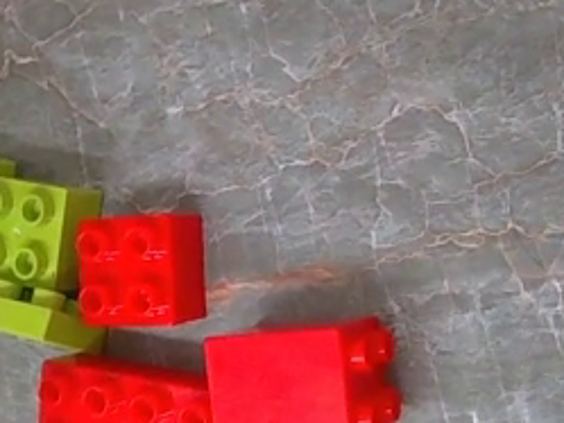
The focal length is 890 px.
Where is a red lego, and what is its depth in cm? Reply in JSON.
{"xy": [309, 392], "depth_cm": 22.0}
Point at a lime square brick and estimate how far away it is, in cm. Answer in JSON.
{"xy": [26, 218], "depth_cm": 26.5}
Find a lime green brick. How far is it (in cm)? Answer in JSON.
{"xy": [10, 308], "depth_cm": 25.7}
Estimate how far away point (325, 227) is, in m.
0.251
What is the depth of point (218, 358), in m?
0.229
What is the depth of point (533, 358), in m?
0.229
